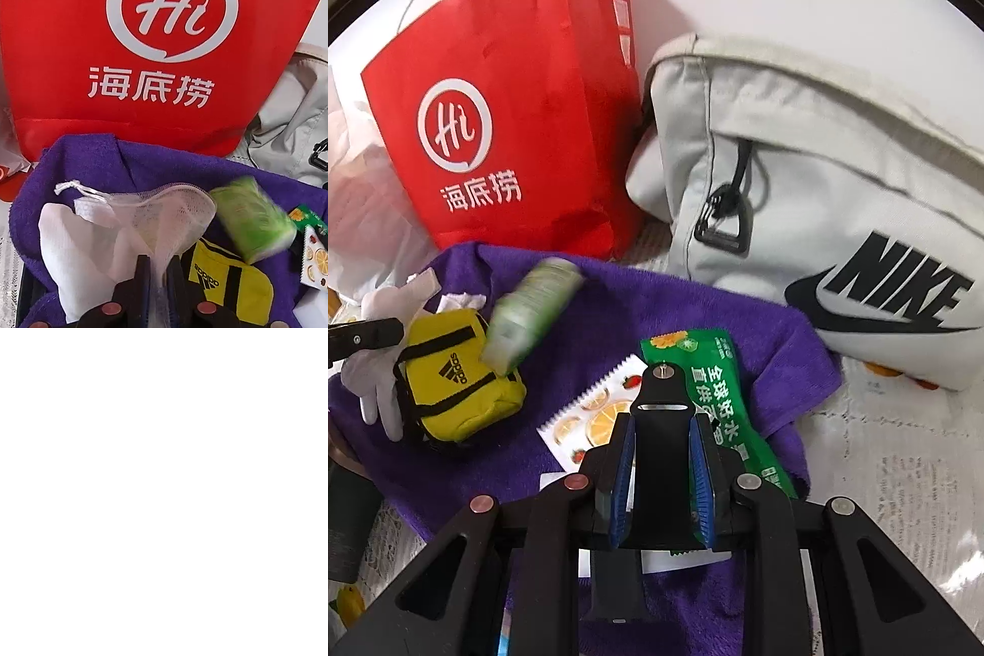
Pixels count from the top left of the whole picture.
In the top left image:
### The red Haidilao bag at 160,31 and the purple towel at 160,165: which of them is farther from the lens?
the purple towel

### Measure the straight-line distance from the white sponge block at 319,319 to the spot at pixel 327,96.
219 millimeters

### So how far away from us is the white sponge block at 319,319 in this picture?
142 millimeters

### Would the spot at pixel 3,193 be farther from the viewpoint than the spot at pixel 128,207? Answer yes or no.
yes

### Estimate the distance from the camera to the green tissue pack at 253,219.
186 millimeters

